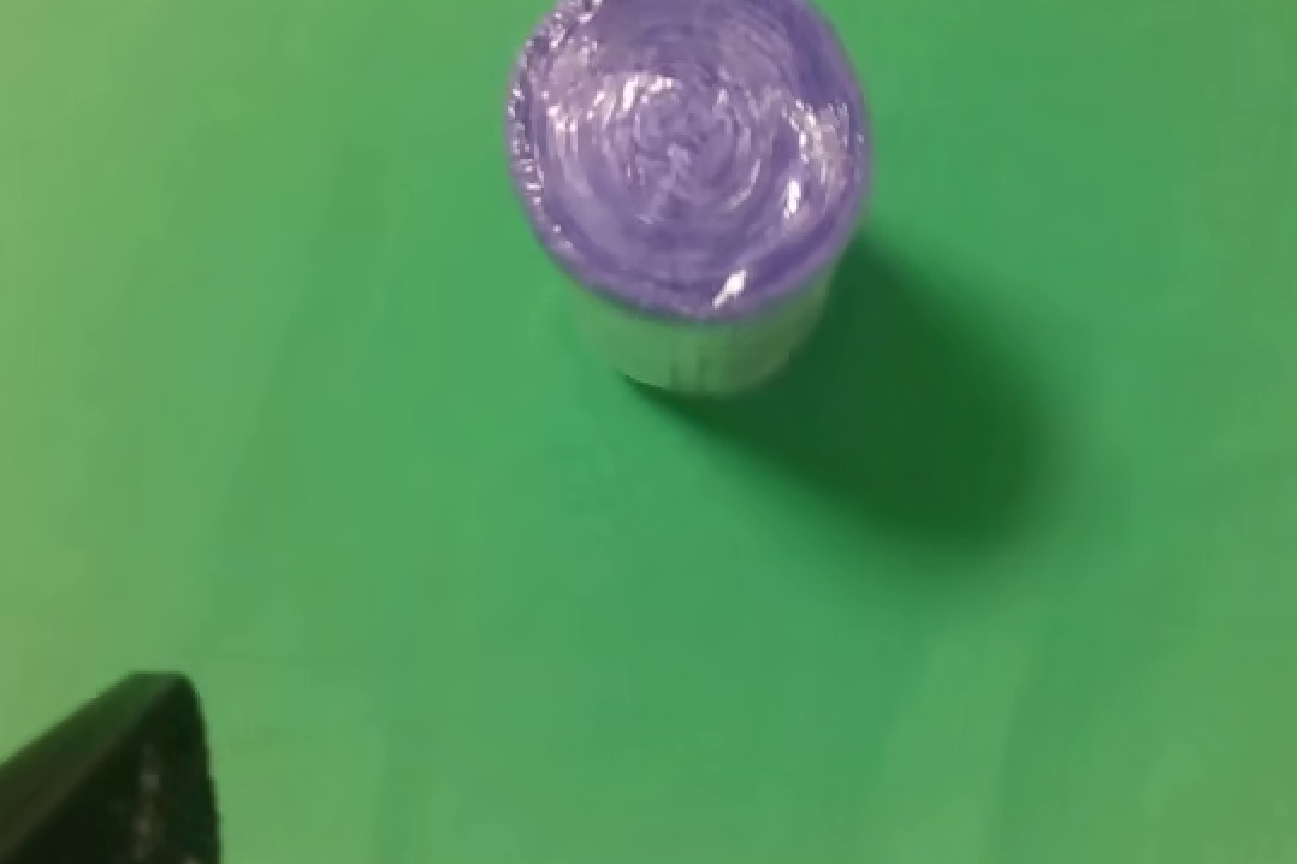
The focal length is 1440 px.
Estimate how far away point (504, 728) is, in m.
0.34
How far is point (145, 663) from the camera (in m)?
0.35
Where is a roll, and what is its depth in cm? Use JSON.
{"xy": [689, 111], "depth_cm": 24.5}
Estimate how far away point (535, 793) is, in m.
0.34
